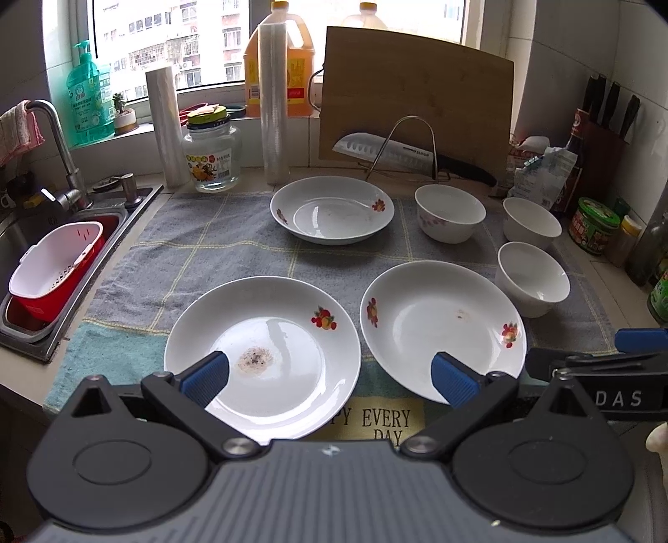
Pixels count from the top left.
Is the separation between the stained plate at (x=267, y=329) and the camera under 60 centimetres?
yes
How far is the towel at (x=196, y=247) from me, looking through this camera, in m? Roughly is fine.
Roughly 0.42 metres.
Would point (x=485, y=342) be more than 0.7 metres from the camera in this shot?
no
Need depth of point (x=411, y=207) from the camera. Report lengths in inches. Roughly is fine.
I'd say 20 inches.
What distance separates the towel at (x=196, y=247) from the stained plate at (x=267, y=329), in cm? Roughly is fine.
19 centimetres
